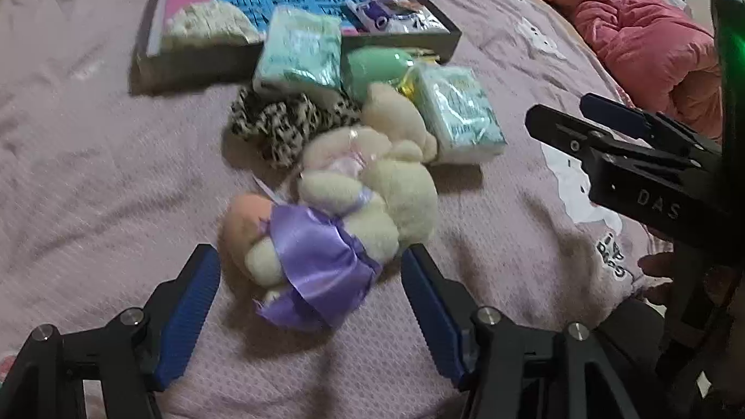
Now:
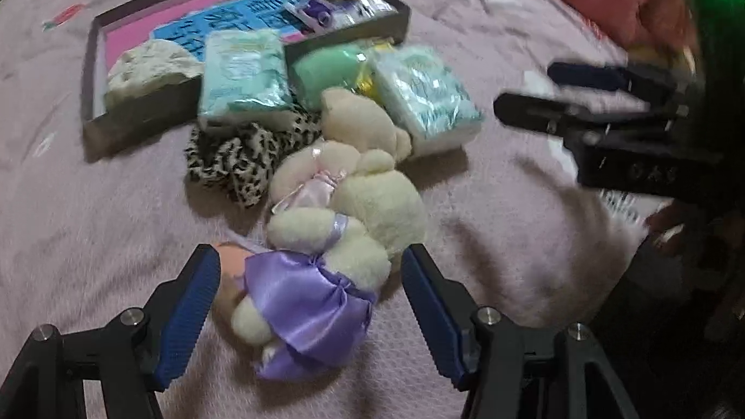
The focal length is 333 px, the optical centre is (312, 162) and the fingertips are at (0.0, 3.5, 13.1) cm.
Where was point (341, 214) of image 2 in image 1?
[367, 187]
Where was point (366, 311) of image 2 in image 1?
[369, 279]
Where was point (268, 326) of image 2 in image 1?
[281, 269]
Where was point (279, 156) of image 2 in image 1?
[317, 131]
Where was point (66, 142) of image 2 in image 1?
[112, 72]
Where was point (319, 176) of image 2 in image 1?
[351, 154]
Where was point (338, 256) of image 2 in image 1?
[357, 222]
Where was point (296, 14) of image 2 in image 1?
[355, 12]
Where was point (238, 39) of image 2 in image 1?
[303, 18]
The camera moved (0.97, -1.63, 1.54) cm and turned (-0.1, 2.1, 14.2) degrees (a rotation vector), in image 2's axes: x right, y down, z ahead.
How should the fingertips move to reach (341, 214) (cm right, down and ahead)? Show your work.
Match in image 1: (367, 187)
Lens distortion: small
With the camera's turn undone = (367, 187) rotated by (0.1, -2.1, -14.2) degrees = (359, 174)
Disparity in y = 174 - 214 = -40 px
Pixels from centre = 174 - 162 = 12 px
Depth = (focal length · move down - pixels from centre · move ahead) / disparity = (333 · (-1.63) - 12 · 1.54) / (-40) = (-542.79 - 18.48) / (-40) = -561.27 / (-40) = 14.0 cm
Right of the camera = (x - centre x) · depth / focal length = (341 - 312) · 14.0 / 333 = 1.2 cm
Down from the camera = (y - centre y) · depth / focal length = (214 - 162) · 14.0 / 333 = 2.2 cm
From the fingertips = (right, down, depth) - fingertips = (1.2, 2.2, 14.0) - (0.0, 3.5, 13.1) = (1.2, -1.3, 0.9) cm
If I closed now, would that point be between the fingertips? maybe
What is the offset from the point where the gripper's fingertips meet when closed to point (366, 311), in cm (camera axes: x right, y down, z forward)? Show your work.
Match in image 1: (369, 279)
Lens distortion: too large to triangulate
Depth ≈ 12.5 cm
Right of the camera ≈ 2.2 cm
Down from the camera ≈ 6.1 cm
From the fingertips = (right, down, depth) - fingertips = (2.2, 6.1, 12.5) - (0.0, 3.5, 13.1) = (2.2, 2.6, -0.6) cm
If I closed now, would that point be between the fingertips? no
